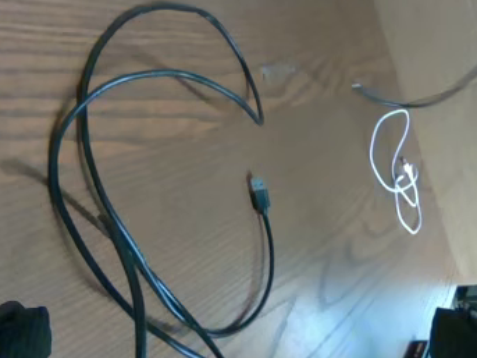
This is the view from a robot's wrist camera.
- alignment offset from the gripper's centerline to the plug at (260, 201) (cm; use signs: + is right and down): (+1.6, +14.3)
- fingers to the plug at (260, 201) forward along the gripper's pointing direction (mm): 300
